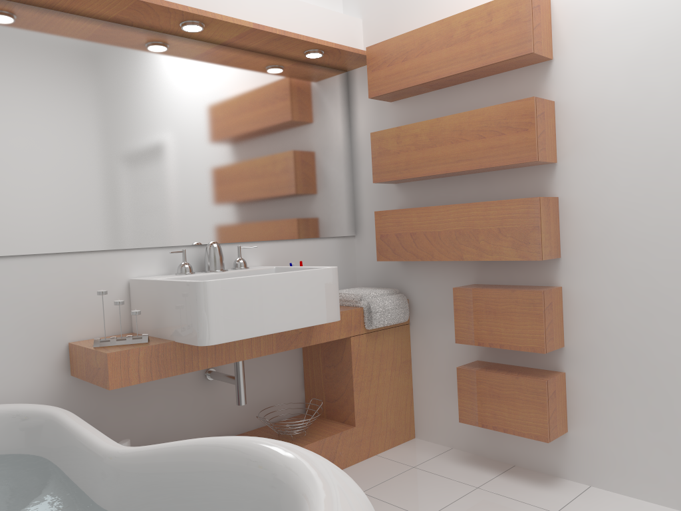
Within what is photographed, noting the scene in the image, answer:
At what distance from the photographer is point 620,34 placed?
216 centimetres

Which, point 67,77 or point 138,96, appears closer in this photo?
point 67,77

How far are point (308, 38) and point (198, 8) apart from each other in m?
0.50

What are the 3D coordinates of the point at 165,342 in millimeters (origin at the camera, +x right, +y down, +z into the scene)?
(-614, 305, 2076)

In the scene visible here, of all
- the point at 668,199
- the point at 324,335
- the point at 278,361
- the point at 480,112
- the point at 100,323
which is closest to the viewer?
the point at 668,199

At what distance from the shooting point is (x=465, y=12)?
8.00ft

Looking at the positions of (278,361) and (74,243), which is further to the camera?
(278,361)

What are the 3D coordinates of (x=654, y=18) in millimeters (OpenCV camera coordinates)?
(1104, -830, 2072)

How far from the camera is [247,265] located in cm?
262

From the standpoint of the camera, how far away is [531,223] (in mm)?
2287

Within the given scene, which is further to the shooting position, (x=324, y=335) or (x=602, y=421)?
(x=324, y=335)

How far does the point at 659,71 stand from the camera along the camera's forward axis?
2072mm

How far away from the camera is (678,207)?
2.06m

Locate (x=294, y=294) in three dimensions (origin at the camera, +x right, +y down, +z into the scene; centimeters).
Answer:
(-17, 15, 222)

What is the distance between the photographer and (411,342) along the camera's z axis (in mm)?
2976

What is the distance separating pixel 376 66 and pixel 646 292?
1.55 metres

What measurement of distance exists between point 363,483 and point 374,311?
29.4 inches

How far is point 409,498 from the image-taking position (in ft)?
7.65

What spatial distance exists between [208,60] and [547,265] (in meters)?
1.70

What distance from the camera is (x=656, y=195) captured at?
6.91 feet

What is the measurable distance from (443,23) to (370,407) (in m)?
1.75

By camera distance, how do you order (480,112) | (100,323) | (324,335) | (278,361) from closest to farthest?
(100,323), (480,112), (324,335), (278,361)

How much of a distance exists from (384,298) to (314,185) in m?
0.68
